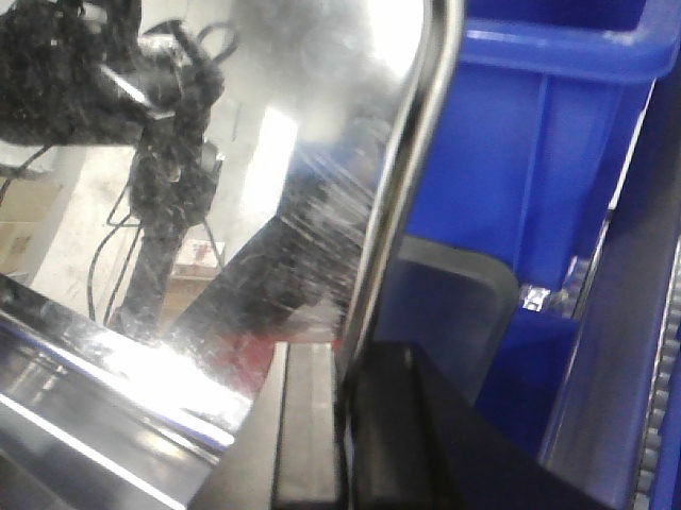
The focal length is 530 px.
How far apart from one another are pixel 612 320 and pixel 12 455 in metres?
0.309

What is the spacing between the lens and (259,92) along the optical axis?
19.8 cm

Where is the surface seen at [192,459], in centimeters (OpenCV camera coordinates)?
(-6.8, 10.4, 24.6)

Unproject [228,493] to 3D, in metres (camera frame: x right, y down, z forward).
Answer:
(-0.015, 0.035, 0.072)

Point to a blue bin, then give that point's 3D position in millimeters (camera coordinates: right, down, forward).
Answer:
(532, 159), at (99, -40, 270)

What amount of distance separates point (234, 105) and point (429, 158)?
5.37 inches

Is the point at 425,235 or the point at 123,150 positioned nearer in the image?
the point at 123,150

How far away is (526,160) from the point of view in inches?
10.82

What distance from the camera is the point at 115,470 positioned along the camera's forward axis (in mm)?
234

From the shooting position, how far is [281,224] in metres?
0.182

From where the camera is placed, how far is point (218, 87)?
208mm

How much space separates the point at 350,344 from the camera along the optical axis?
109 millimetres

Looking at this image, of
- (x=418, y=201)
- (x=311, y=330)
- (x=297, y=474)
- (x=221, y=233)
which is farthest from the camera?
(x=418, y=201)

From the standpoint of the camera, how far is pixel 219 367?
10.70 inches

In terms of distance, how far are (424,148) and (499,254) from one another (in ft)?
0.819

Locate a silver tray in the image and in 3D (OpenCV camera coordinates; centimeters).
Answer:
[298,159], at (-1.3, -2.5, 16.8)

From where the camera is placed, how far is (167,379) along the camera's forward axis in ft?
0.881

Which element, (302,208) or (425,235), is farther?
(425,235)

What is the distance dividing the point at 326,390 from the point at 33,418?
0.219m
